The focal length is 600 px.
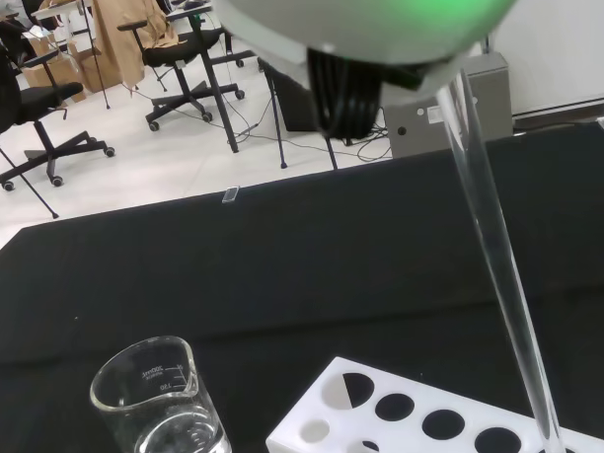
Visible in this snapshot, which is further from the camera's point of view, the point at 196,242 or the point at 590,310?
the point at 196,242

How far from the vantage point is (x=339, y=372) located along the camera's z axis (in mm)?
366

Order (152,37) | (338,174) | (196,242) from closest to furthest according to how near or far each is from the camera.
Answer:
(196,242) → (338,174) → (152,37)

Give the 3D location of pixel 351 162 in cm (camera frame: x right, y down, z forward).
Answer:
(22.8, -29.4, 274.9)

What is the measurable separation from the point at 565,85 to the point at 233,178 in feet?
4.955

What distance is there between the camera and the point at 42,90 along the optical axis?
11.536 ft

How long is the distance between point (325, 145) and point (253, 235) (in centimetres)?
231.2

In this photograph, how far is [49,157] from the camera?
3.626 m

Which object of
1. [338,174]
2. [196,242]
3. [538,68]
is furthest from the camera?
[538,68]

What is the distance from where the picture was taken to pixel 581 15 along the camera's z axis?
2221 mm

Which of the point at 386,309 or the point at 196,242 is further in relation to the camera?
the point at 196,242

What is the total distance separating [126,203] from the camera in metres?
3.002

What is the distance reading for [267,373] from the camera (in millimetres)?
512

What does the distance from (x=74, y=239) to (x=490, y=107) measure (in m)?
1.702

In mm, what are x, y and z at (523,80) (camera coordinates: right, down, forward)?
(866, -572, 2371)

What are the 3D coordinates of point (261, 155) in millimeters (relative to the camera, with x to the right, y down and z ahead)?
(-210, -366, 3098)

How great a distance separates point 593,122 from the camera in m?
0.776

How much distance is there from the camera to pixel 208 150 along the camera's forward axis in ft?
11.008

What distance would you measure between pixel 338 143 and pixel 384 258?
2.398m

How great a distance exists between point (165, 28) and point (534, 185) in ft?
11.814

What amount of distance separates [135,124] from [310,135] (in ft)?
5.121

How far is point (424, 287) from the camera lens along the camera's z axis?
56.2 centimetres

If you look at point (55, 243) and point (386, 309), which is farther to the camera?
point (55, 243)
